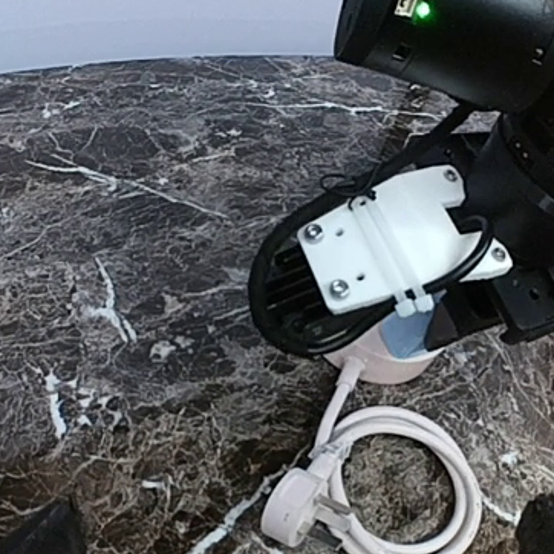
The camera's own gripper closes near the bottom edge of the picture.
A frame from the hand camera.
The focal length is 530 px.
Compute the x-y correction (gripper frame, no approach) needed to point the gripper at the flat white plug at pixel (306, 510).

right 0.2 cm, down 10.2 cm

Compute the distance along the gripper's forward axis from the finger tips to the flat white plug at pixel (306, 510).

8.8 cm

